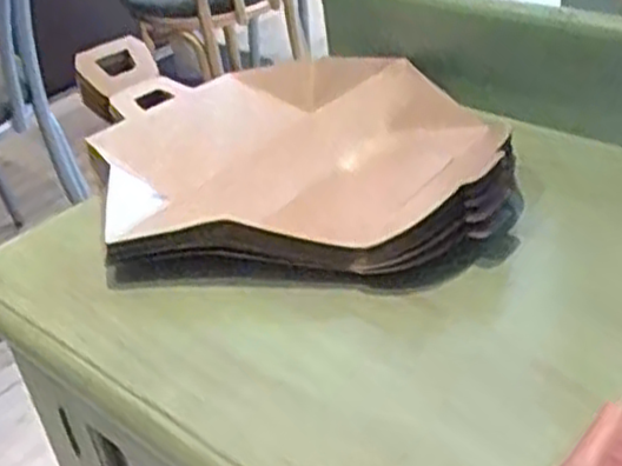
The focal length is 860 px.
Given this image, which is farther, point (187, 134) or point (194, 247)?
point (187, 134)

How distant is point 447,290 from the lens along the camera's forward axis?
21.92 inches

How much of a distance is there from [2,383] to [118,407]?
1.355 meters

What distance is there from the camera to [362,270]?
55.5cm

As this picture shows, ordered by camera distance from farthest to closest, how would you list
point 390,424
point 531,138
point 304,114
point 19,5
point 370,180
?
point 19,5 → point 304,114 → point 370,180 → point 531,138 → point 390,424

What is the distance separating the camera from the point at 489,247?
570 millimetres

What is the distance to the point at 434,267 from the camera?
56.3 cm

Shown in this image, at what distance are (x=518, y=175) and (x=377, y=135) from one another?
0.166 meters

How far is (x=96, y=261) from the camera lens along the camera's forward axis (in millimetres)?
606

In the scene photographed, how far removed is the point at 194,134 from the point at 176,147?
1.06 inches

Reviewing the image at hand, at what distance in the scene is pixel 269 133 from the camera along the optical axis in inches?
29.67

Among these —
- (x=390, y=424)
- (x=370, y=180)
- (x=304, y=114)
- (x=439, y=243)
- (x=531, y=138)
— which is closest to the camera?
(x=390, y=424)

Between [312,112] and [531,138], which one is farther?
[312,112]

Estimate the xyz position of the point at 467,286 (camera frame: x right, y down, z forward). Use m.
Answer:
(0.101, 0.035, 0.558)

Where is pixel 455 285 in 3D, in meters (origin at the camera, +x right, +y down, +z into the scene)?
(0.094, 0.034, 0.559)

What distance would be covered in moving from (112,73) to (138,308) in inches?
11.54

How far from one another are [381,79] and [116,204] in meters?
0.272

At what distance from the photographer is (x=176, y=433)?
1.634 feet

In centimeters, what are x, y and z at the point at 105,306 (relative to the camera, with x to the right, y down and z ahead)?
(-13.9, 5.0, 58.6)

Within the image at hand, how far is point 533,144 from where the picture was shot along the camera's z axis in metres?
0.617

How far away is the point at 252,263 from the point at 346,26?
32.0 cm

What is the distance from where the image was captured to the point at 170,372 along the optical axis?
524 millimetres

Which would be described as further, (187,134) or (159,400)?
(187,134)
